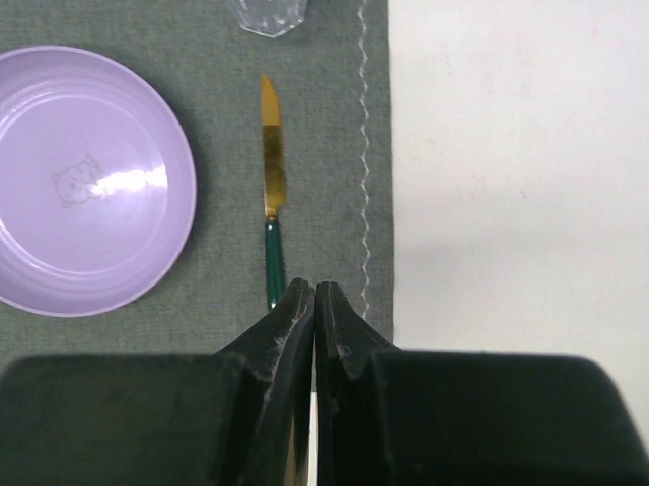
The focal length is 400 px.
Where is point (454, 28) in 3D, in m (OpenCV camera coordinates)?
(0.104, -0.166, 0.310)

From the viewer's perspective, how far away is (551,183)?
0.326 m

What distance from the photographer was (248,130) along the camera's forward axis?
31.4cm

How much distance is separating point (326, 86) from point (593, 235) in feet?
0.838

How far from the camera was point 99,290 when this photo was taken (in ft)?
1.018

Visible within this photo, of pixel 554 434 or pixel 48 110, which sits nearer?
pixel 554 434

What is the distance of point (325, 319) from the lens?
105 mm

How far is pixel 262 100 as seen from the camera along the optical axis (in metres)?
0.311

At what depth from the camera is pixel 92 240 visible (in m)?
0.313

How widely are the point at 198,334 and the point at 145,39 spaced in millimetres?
236

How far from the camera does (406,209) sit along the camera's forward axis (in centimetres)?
32.5

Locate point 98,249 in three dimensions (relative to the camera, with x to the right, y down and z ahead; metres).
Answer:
(-0.177, 0.008, 0.313)

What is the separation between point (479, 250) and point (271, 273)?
17.3 cm

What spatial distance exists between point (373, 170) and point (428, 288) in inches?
4.25

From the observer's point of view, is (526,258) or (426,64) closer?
(426,64)

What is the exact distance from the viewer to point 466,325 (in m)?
0.338

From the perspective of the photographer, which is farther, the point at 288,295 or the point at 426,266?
the point at 426,266

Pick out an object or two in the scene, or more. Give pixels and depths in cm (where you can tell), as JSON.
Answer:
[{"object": "clear glass", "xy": [272, 15]}, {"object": "knife", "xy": [270, 181], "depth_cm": 31.8}, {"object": "white desk", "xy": [507, 162], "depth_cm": 32.3}]
